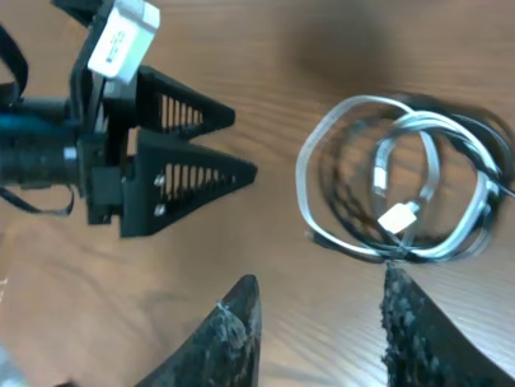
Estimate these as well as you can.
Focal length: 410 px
Question: Along the approach direction, how far is the white tag at (398, 218) past the fingertips in centimeters? Return JSON.
Answer: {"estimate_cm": 23.3}

Question: side-to-side offset of the white tag at (398, 218) from fingertips
Use centimeters. Return JSON. Positive means right.
Answer: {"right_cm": 7.3}

